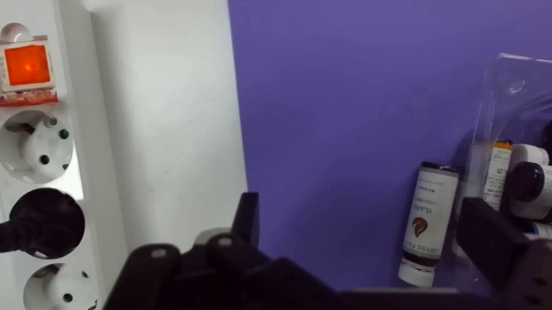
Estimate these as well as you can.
- lens-to-purple mat at <319, 83> distance: 0.25 m
- camera range gap the surface at <537, 192> over the surface at <244, 213>: 0.07 m
- estimated depth of the small white-labelled bottle at <428, 215>: 0.23 m
- the surface at <21, 280> depth value: 0.21 m
- camera-to-surface at <519, 197> distance: 0.22 m
